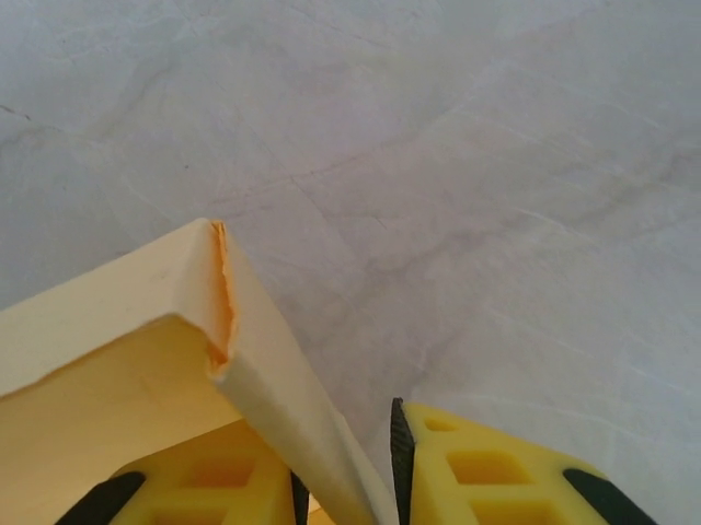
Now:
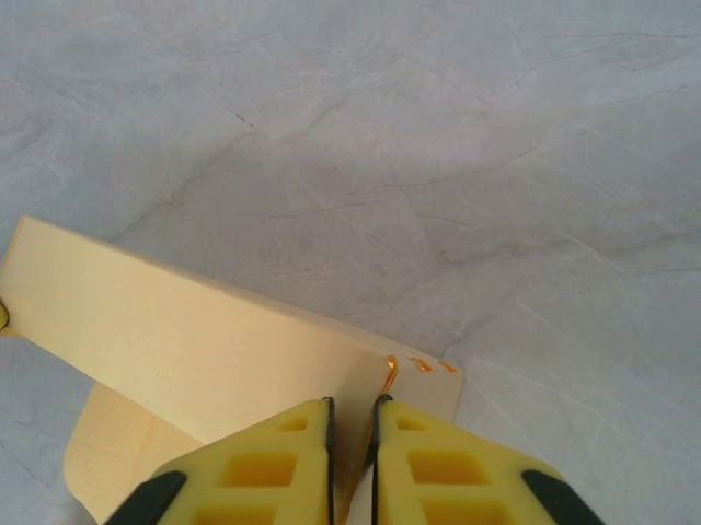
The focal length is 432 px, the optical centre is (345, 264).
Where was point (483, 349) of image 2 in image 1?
[457, 379]
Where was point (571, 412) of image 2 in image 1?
[578, 430]
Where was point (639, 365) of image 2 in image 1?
[637, 353]
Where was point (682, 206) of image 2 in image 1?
[640, 151]
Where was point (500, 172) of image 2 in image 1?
[421, 139]
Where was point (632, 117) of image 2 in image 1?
[562, 47]
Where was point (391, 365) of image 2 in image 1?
moved
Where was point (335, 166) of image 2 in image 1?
[185, 164]
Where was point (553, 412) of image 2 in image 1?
[558, 436]
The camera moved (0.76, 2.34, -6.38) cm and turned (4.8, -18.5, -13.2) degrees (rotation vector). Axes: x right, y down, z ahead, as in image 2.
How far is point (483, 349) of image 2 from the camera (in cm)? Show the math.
In image 1: (457, 379)
Lens distortion: small
Without the rotation = (457, 379) rotated by (-4.8, 18.5, 13.2) degrees = (589, 483)
Parallax in y = 483 - 349 = 134 px
Pixels from centre = 483 - 264 = 219 px
Depth = (focal length * move down - pixels from centre * move ahead) / parallax = (432 * 2.34 - 219 * (-6.38)) / 134 = (1010.88 - (-1397.22)) / 134 = 2408.1 / 134 = 18.0 cm
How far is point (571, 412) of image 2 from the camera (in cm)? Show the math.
In image 1: (578, 430)
Lens distortion: small
Without the rotation = (578, 430) rotated by (-4.8, 18.5, 13.2) degrees = (753, 611)
Parallax in y = 611 - 412 = 199 px
Pixels from centre = 611 - 264 = 347 px
Depth = (focal length * move down - pixels from centre * move ahead) / parallax = (432 * 2.34 - 347 * (-6.38)) / 199 = (1010.88 - (-2213.86)) / 199 = 3224.74 / 199 = 16.2 cm
